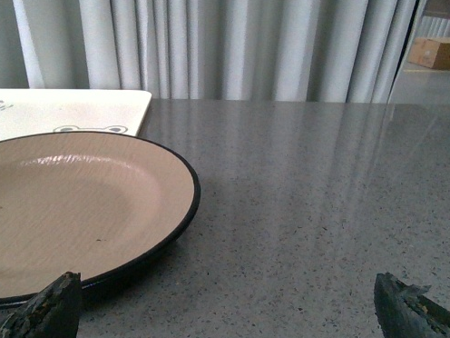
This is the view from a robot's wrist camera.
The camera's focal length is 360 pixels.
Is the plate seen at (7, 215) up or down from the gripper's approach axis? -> down
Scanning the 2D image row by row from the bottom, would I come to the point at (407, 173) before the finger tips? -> no
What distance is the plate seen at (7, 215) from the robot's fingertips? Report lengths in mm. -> roughly 244 millimetres
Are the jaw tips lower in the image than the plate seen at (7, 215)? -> yes
